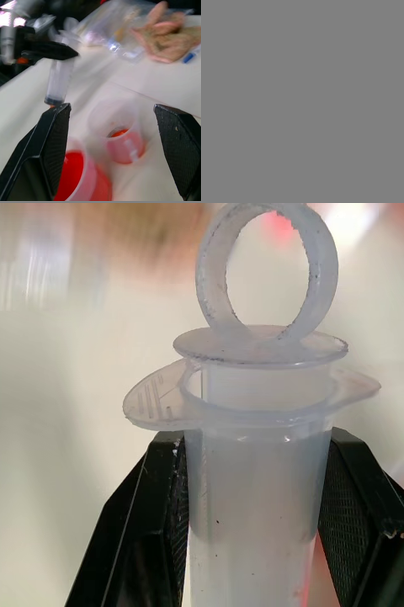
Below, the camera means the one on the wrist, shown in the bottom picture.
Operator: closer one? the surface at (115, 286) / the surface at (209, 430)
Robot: The surface at (209, 430) is closer to the camera.
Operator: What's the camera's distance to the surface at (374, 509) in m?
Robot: 0.060 meters, roughly.
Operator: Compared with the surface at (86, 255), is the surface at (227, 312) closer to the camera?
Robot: yes
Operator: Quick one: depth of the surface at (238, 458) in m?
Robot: I'd say 0.075 meters.
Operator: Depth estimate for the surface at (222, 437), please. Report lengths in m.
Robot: The depth is 0.075 meters.
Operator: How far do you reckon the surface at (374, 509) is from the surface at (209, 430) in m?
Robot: About 0.037 meters.
